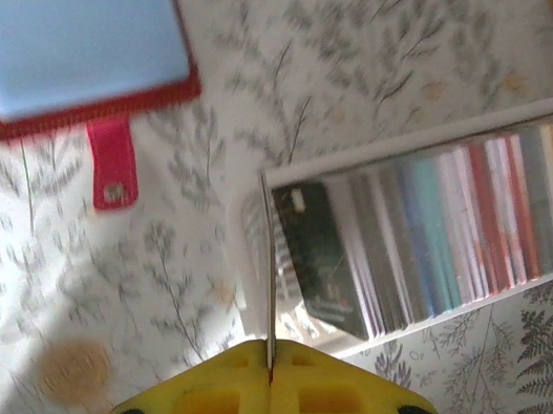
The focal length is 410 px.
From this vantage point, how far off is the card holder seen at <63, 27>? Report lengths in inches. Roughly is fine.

Looks like 8 inches.

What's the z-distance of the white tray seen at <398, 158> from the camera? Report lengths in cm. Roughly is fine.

The white tray seen at <398, 158> sits about 21 centimeters away.

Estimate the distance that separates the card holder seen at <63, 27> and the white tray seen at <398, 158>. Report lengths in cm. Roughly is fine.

Around 17 centimeters.

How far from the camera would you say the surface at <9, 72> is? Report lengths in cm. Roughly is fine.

Roughly 19 centimeters.

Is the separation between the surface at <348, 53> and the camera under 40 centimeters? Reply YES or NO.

YES

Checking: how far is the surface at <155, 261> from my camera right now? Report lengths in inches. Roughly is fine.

The surface at <155, 261> sits about 9 inches away.

